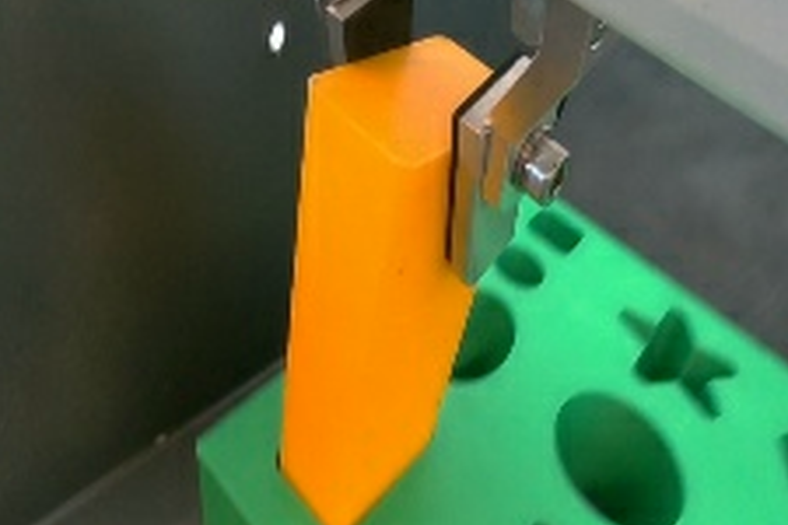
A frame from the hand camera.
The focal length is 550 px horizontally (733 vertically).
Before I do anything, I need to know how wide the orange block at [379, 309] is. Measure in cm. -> 4.9 cm, roughly.
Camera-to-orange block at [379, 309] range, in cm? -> Estimated at 12.8 cm.
